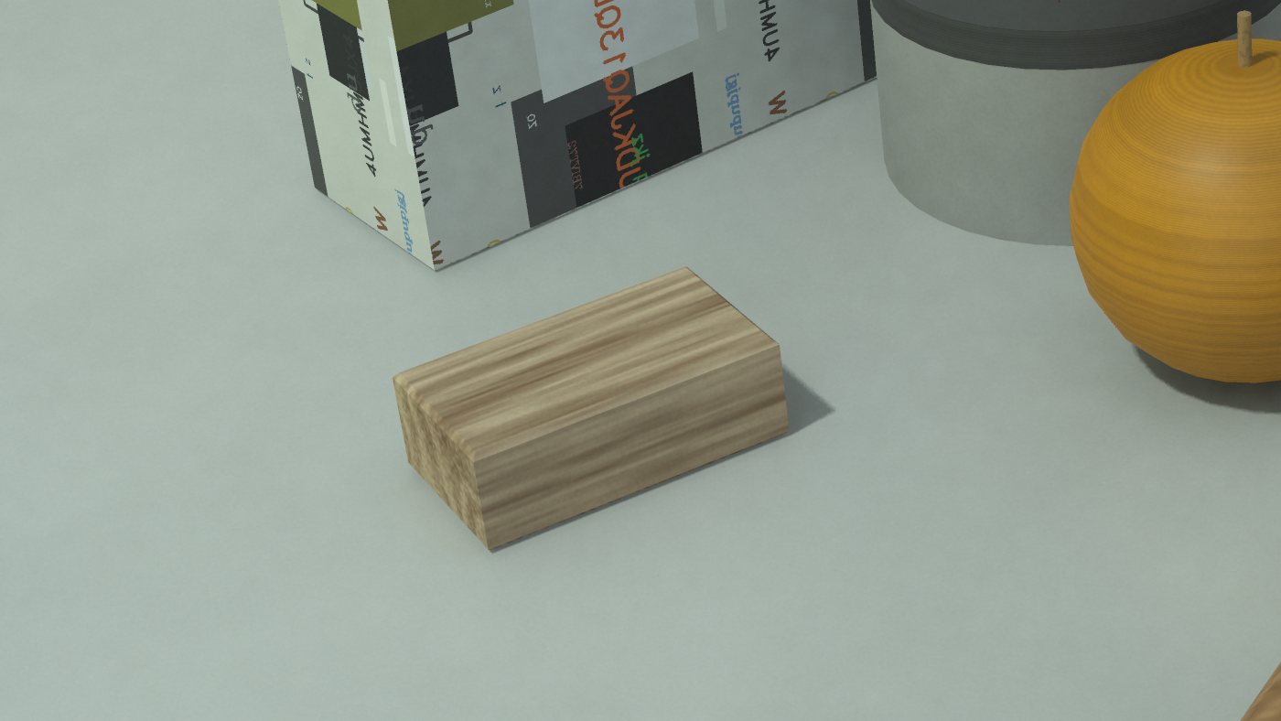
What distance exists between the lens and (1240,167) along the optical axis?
0.58 m

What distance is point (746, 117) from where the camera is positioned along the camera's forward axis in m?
0.72

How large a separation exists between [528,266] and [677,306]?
0.07 m

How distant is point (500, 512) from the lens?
1.942ft

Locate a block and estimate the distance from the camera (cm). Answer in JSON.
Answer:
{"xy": [590, 405], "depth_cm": 59.4}

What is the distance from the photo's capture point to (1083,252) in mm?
603

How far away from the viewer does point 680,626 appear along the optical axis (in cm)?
57.0

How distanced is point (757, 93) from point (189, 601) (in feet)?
0.63

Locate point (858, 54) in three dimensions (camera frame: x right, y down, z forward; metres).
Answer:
(0.048, -0.068, 0.728)

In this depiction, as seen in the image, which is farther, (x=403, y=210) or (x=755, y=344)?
(x=403, y=210)

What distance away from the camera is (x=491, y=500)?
0.59m

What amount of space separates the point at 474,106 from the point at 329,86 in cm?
3.7

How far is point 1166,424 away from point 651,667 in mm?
112

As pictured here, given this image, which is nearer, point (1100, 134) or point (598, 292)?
point (1100, 134)

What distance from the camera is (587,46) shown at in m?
0.68

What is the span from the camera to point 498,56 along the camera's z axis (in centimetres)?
67.2

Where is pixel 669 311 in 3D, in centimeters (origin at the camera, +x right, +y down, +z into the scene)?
(0.5, -0.9, 61.8)

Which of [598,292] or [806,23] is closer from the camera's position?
[598,292]
